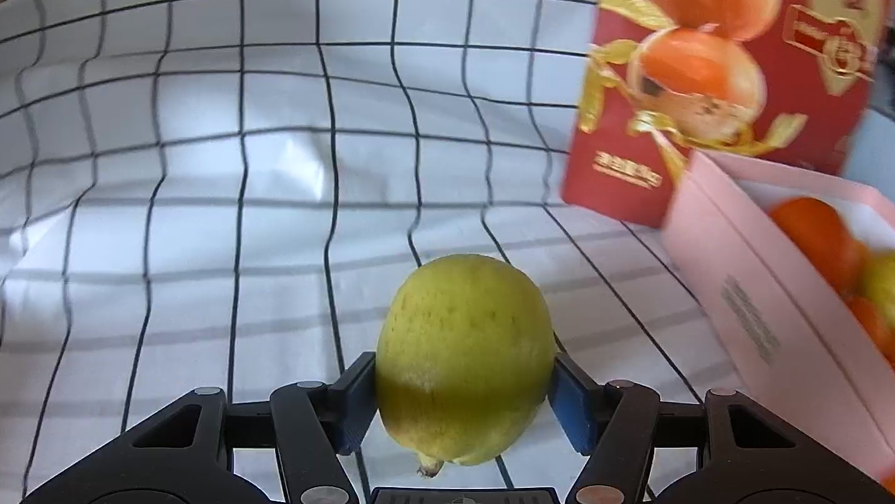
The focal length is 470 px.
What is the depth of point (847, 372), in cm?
12.4
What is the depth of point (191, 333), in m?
0.186
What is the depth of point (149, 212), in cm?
19.3
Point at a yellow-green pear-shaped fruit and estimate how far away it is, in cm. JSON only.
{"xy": [465, 359], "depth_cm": 11.4}
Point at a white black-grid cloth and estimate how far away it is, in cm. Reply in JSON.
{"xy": [211, 212], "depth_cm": 20.4}
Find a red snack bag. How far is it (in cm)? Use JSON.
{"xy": [729, 25], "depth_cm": 21.8}
